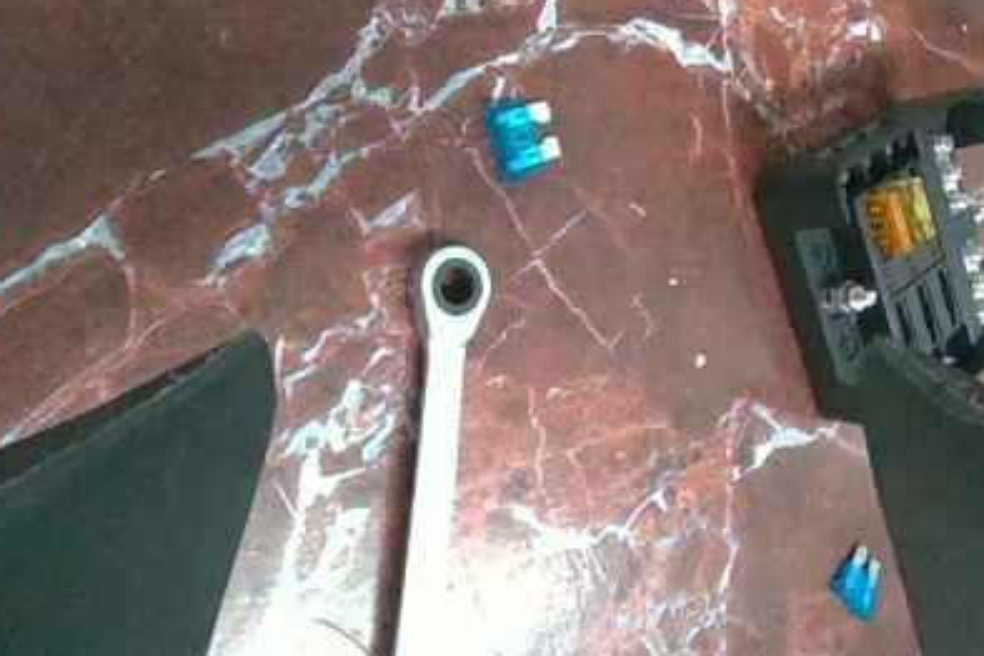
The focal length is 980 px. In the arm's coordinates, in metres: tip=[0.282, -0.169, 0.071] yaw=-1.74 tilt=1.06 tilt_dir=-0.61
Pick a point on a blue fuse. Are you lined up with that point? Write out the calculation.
Blue fuse: at (524, 151)
Where the gripper would land if it went straight down: (319, 325)
Error right in the image ≈ 0.051 m
Error up in the image ≈ 0.041 m
Image right, in the arm's axes = (cos(yaw), sin(yaw)) = (cos(-1.74), sin(-1.74)) = (-0.168, -0.986)
Image up, in the arm's axes = (-sin(yaw), cos(yaw)) = (0.986, -0.168)
Move = error right × image right + error up × image up = 0.051 × (-0.168, -0.986) + 0.041 × (0.986, -0.168) = (0.032, -0.057) m
Goal = tip + move = (0.282, -0.169) + (0.032, -0.057) = (0.314, -0.226) m
Length of the move = √(0.032² + (-0.057)²) = 0.065 m
Lined up (within 0.02 m)? 0.065 ≥ 0.02, so no
